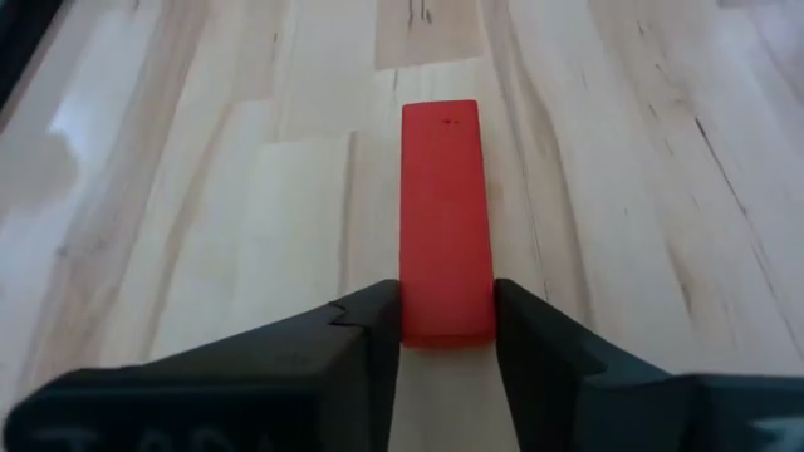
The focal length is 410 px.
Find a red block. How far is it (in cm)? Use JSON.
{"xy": [445, 242], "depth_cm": 11.0}
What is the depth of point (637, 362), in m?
0.063
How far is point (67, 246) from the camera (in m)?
0.148
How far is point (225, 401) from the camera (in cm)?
3.5
